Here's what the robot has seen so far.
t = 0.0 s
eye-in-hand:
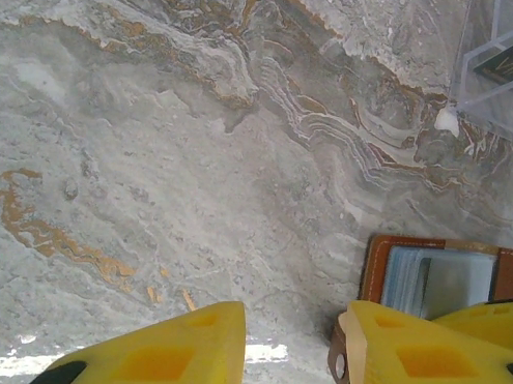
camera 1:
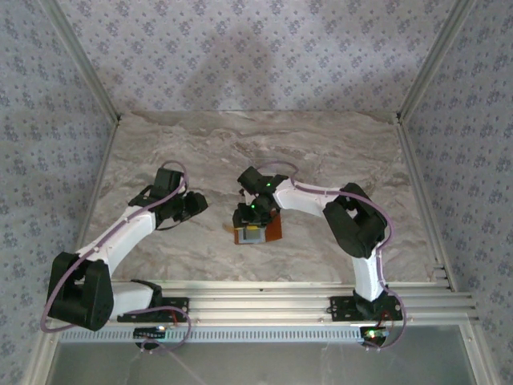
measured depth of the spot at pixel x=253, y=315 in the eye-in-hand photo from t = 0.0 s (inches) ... 7
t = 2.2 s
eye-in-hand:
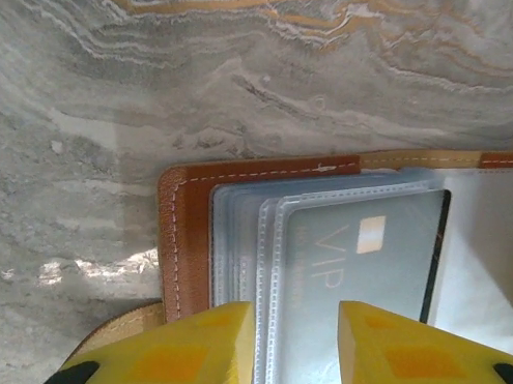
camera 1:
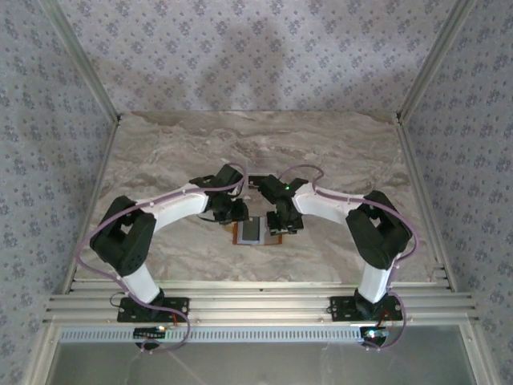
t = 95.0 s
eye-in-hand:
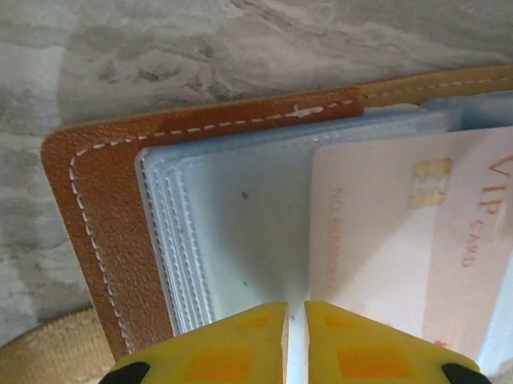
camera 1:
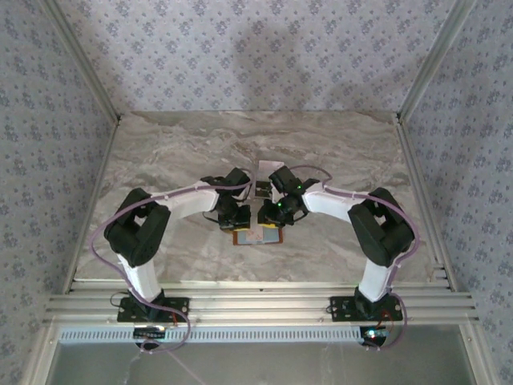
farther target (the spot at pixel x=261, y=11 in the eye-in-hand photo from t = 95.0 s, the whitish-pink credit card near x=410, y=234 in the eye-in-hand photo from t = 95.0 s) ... whitish-pink credit card near x=410, y=234 in the eye-in-hand photo from t = 95.0 s
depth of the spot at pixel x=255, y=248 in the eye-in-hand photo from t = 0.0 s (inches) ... 7
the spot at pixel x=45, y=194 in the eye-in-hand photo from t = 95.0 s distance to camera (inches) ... 3
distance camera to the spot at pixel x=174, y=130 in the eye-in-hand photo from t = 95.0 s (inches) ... 3
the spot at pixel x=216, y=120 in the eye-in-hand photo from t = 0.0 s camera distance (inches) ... 7
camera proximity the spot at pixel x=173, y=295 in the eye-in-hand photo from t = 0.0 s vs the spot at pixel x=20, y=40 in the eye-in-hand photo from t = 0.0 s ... spot at pixel x=20, y=40 in the eye-in-hand photo from t = 0.0 s
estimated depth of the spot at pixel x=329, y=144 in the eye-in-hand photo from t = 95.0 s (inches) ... 3
